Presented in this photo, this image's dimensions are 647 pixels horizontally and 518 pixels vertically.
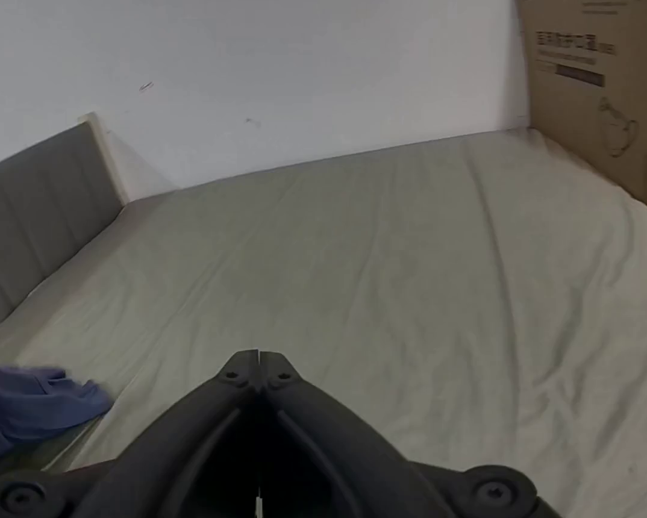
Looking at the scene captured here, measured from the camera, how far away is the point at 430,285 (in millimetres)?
493

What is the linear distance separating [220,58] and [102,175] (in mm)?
604

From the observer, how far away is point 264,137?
1.058 metres

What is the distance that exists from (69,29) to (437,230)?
135.3cm

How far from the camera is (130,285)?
0.637 m

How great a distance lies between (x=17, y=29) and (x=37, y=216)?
0.898 meters

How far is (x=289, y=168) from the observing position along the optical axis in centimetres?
106.2

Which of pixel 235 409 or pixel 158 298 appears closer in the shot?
pixel 235 409

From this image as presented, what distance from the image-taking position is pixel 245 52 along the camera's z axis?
2.946 feet

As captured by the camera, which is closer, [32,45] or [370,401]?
[370,401]

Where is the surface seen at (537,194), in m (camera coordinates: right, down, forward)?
(0.451, -0.116, 0.629)

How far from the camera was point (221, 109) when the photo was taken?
1.003m

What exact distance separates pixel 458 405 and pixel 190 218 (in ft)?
2.599

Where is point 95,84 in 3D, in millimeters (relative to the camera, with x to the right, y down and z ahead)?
(-808, -625, 931)

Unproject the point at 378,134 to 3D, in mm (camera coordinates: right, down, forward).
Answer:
(183, -387, 1042)

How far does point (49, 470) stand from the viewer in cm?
28.7

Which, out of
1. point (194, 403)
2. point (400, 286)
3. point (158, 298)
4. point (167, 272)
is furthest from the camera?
point (167, 272)

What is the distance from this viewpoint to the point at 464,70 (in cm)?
91.5

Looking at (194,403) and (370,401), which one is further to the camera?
(370,401)

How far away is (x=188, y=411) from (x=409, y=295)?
17.19 inches

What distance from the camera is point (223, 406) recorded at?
0.266 feet

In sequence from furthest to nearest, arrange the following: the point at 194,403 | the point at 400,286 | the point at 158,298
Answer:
1. the point at 158,298
2. the point at 400,286
3. the point at 194,403

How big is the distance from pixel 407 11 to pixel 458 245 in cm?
73.9
